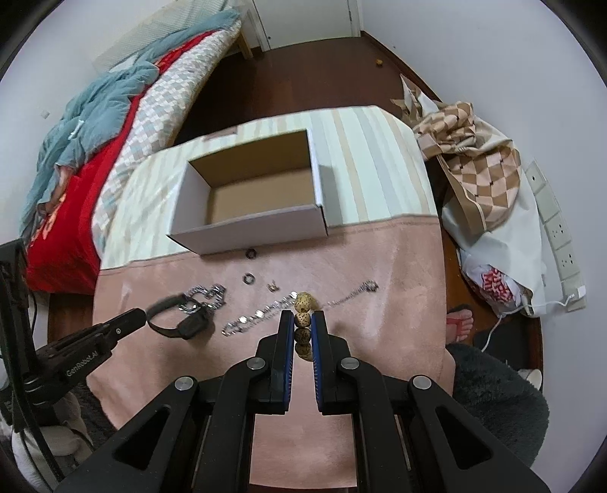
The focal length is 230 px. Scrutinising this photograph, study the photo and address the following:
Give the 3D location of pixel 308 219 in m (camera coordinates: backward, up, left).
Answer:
(-0.233, 0.039, -0.007)

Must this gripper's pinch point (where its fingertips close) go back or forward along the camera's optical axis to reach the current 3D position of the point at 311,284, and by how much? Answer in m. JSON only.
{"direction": "forward", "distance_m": 0.132}

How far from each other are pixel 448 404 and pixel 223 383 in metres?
0.068

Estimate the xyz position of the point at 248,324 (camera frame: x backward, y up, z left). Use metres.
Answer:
(-0.259, -0.077, 0.062)

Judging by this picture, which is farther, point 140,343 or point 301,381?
point 140,343

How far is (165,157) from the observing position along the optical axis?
0.412m

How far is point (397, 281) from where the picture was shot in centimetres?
24.3

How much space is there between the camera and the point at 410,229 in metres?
0.260

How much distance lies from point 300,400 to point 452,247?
2.246 ft

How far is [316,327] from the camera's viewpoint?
0.100 metres

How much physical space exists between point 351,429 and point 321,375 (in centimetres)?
19.5

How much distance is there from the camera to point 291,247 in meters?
0.281

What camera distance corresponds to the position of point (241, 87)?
50.34 inches

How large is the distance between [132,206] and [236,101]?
1216 millimetres

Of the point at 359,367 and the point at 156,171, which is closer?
the point at 359,367

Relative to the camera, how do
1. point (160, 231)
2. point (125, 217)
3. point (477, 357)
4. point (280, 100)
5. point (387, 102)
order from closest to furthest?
point (477, 357), point (160, 231), point (125, 217), point (387, 102), point (280, 100)

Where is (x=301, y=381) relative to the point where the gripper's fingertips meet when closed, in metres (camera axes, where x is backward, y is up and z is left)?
(-0.097, -0.096, 0.002)

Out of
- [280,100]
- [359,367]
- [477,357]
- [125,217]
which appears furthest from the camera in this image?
[280,100]

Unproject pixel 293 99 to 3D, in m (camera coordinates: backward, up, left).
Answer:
(-1.099, 0.890, 0.048)

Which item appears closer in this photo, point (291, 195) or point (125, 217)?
point (291, 195)

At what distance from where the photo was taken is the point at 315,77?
115.9cm

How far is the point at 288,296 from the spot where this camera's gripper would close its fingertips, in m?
0.133

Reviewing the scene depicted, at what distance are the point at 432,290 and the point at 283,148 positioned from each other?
253 mm

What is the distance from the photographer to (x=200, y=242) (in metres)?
0.267

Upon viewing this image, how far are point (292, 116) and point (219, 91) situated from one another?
1.482m

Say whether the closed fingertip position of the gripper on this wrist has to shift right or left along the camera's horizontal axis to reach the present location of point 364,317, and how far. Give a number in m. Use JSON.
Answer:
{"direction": "right", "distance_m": 0.065}

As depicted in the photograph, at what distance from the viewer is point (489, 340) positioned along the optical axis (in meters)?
0.490
